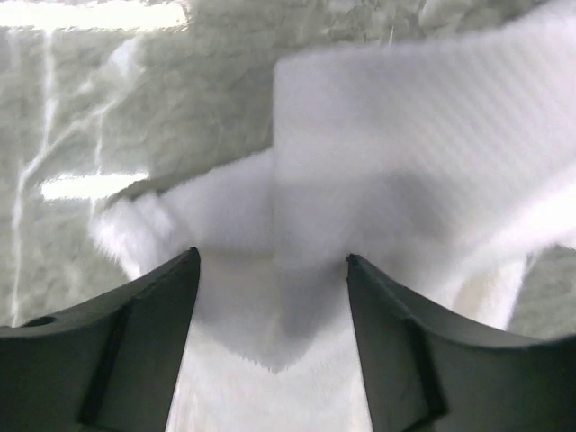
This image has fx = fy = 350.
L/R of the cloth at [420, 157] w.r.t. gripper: Right
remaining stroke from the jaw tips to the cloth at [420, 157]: 3.8 cm
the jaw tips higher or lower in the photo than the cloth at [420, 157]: Lower
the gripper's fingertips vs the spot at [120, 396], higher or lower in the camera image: Higher
